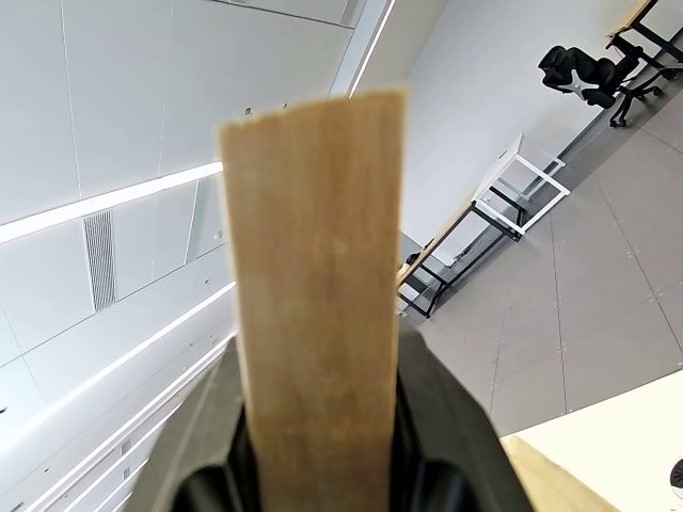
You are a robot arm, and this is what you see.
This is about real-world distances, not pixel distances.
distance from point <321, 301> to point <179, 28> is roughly 213 centimeters
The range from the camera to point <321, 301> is 6 centimeters.
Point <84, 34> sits 129 centimeters from the camera.
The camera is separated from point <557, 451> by 42 centimeters.
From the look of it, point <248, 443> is 6 centimeters from the camera.
